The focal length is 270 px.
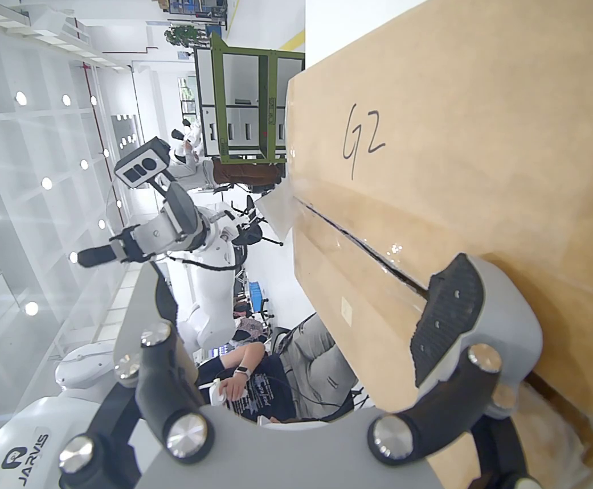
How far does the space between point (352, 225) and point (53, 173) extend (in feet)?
27.590

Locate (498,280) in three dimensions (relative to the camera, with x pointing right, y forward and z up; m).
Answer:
(0.057, 0.073, -0.010)

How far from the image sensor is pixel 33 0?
512.4 cm

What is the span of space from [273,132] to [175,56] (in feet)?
21.242

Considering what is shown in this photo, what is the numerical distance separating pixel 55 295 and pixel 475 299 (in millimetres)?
7808

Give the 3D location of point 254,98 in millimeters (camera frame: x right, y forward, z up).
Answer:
(-298, 1880, 1016)

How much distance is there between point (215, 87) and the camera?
161.6 cm

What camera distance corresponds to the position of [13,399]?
14.628ft

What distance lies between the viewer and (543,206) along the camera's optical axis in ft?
0.225

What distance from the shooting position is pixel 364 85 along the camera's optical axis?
144 millimetres

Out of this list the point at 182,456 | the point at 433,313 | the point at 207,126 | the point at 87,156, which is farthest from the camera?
the point at 87,156

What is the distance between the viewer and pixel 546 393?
7.6 cm

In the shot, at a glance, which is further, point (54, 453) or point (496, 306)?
point (54, 453)

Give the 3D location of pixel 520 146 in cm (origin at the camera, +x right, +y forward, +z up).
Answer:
(6.3, 7.2, 2.8)

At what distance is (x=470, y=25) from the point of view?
0.081m

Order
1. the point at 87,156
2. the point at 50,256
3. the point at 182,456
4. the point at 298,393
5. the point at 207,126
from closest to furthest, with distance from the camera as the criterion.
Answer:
1. the point at 182,456
2. the point at 298,393
3. the point at 207,126
4. the point at 50,256
5. the point at 87,156

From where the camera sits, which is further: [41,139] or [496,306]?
[41,139]

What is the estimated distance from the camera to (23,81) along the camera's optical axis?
5.610 metres

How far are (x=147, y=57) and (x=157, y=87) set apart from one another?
74.4cm

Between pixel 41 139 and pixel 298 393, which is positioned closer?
pixel 298 393

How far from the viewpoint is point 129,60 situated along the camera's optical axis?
655.4 centimetres

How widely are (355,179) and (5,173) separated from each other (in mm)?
7704

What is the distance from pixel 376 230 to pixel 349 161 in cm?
4.9
